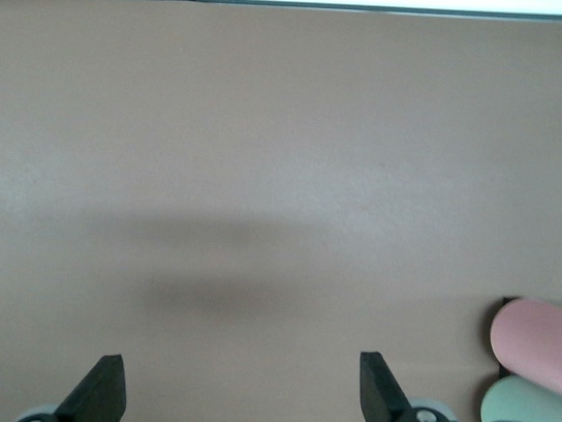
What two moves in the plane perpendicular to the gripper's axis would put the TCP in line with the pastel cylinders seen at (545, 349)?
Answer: 248 millimeters right; 74 millimeters down.
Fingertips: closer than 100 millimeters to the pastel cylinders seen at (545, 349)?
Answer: No.
